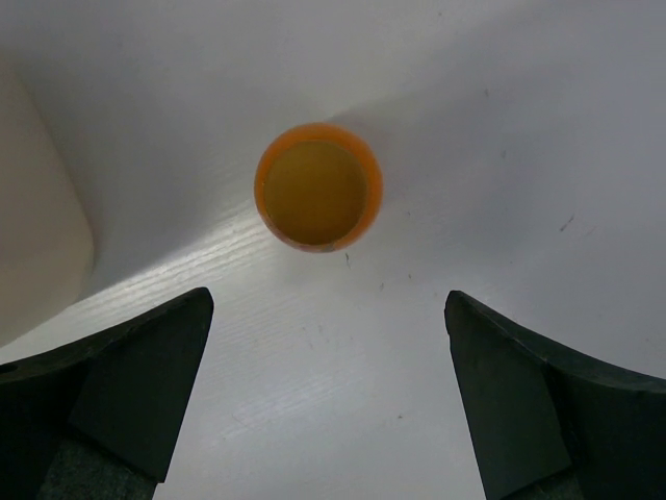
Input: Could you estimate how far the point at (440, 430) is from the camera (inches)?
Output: 11.6 inches
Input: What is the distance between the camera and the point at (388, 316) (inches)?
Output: 10.9 inches
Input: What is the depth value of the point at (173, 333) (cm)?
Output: 11.7 centimeters
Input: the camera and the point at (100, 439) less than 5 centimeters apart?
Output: Nope
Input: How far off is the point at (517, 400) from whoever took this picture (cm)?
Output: 8.8 centimeters
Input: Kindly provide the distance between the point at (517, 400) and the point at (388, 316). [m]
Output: 0.191 meters
